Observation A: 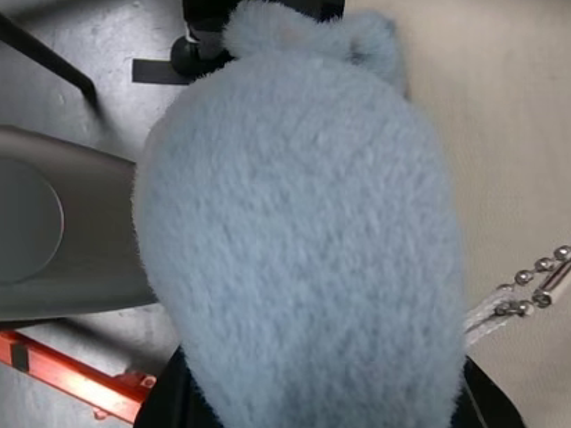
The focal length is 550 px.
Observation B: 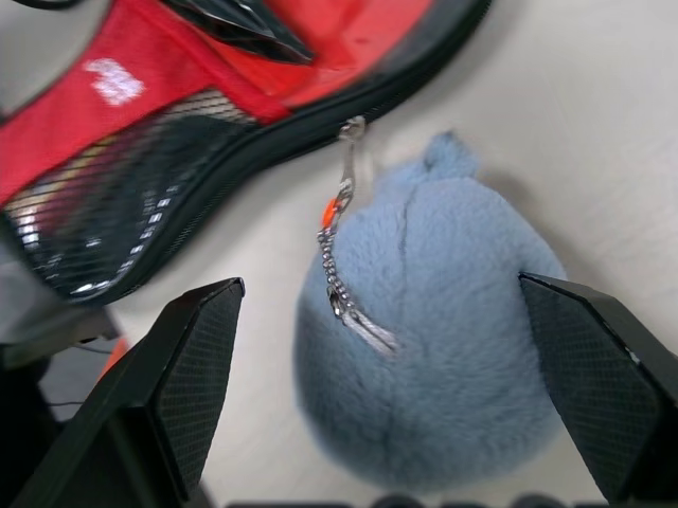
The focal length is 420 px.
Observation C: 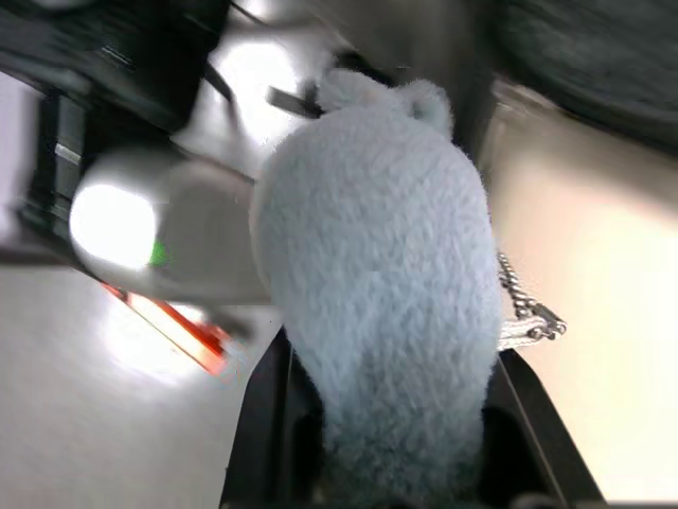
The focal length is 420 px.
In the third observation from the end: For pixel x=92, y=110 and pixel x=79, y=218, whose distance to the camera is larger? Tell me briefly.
Looking at pixel x=92, y=110 and pixel x=79, y=218, the one further back is pixel x=92, y=110.

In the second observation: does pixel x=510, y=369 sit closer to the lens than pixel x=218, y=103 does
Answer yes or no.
Yes

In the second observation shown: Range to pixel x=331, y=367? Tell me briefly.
Looking through the camera, pixel x=331, y=367 is about 102 millimetres away.

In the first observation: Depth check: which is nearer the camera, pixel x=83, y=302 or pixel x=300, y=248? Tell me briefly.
Weighing pixel x=83, y=302 against pixel x=300, y=248 for camera distance, the nearer is pixel x=300, y=248.

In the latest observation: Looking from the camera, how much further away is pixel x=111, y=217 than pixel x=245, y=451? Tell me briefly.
The difference in camera distance, pixel x=111, y=217 minus pixel x=245, y=451, is 144 millimetres.

